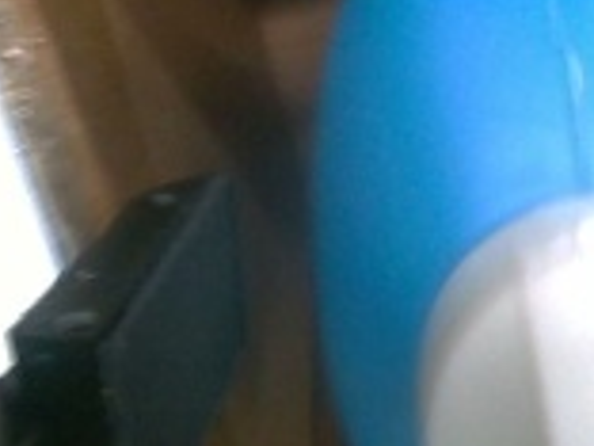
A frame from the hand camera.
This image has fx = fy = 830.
Length of the straight line joining point 146,264 and point 310,40? Measure in inches.
Answer: 7.4
In terms of distance from the camera, does point 310,40 exceed point 28,337? Answer yes or no.
Answer: yes
Give me the depth of point 146,264. Measure in inches.
Answer: 3.3
Work out how far point 70,394 is from the camera's viewpoint. Measure in inches.
Answer: 2.9
How far off is point 70,394 from point 28,337? Measure in inches.
Answer: 0.2
